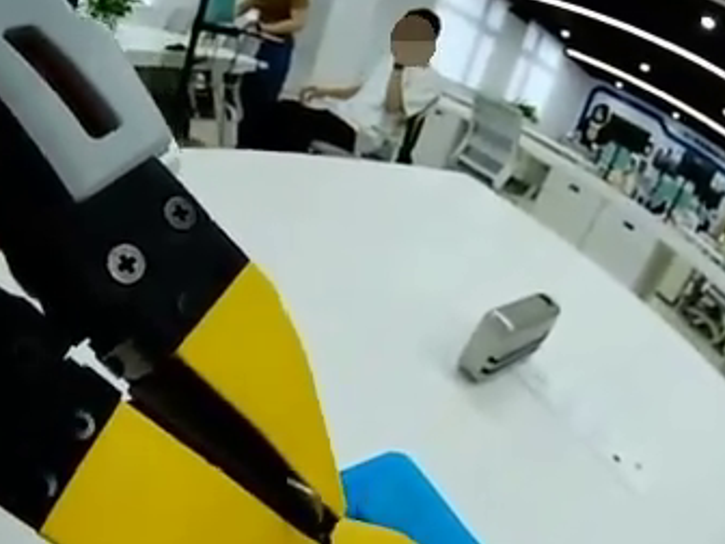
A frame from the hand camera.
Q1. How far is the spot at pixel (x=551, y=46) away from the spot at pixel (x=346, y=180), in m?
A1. 5.819m.

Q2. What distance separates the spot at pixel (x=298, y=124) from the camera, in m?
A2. 2.097m.

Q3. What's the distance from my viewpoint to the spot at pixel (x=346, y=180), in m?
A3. 0.738m.

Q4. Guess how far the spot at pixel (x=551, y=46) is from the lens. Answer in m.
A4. 5.134m.

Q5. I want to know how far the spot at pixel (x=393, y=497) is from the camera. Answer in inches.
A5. 8.6in.

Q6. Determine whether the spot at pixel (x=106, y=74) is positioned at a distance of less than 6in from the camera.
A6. Yes.

